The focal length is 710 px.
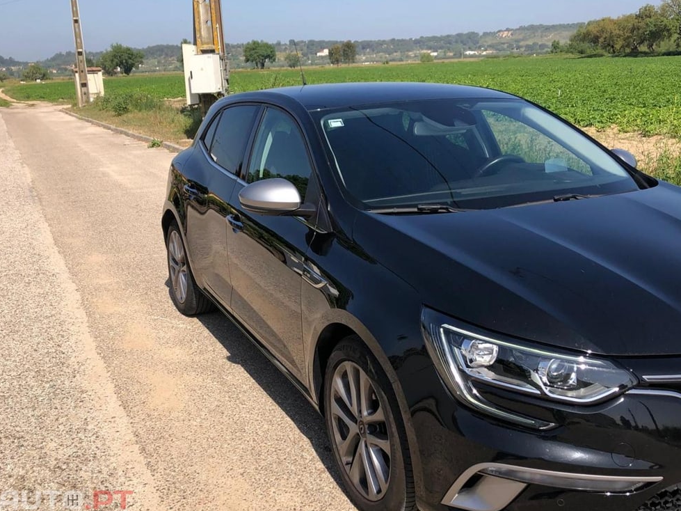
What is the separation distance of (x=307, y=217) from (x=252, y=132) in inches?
45.2

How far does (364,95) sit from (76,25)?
37.5m

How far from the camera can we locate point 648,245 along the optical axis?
8.98 feet

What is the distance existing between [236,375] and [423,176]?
179 cm

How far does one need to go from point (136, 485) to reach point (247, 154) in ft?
6.17

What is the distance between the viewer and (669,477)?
6.69ft

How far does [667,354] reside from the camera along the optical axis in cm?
210

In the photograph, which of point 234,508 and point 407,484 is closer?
point 407,484

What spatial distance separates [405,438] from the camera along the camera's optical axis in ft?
7.98

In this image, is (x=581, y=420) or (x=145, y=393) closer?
(x=581, y=420)

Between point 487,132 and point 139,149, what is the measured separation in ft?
49.5

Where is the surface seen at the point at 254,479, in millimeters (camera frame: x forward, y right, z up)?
(3178, -384, -995)

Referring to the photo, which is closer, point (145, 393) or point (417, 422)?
point (417, 422)

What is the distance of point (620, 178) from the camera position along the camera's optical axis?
145 inches

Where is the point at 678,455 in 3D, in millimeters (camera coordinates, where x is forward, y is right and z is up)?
(2030, 961, -568)

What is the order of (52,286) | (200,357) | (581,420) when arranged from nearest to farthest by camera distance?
(581,420), (200,357), (52,286)

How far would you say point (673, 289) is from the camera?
238cm

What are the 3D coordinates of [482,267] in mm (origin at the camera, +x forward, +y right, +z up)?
(2482, 493, -42)

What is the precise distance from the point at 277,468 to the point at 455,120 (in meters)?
2.00

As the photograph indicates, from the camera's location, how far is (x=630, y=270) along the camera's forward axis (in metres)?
2.51

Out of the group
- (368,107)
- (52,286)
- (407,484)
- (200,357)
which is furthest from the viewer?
(52,286)

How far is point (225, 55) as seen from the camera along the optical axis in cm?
1749

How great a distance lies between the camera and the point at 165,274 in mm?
6592
